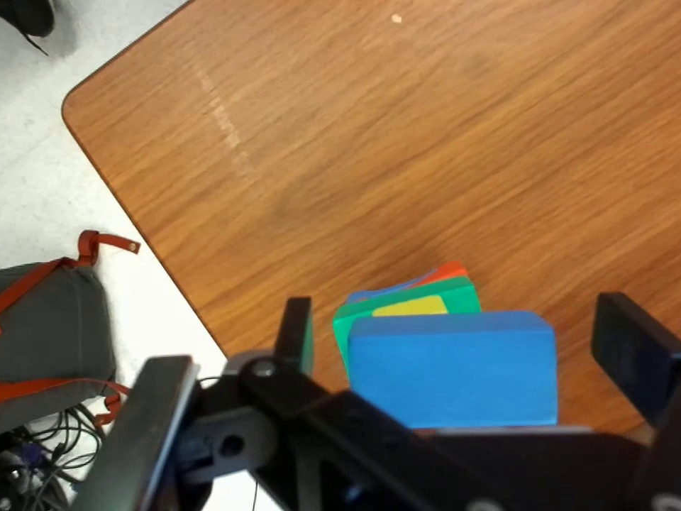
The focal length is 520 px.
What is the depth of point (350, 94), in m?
0.286
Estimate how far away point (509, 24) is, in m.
0.276
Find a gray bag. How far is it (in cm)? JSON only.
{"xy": [55, 327], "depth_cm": 93.5}
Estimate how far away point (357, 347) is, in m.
0.146
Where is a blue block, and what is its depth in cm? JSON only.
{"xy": [453, 375], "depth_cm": 14.3}
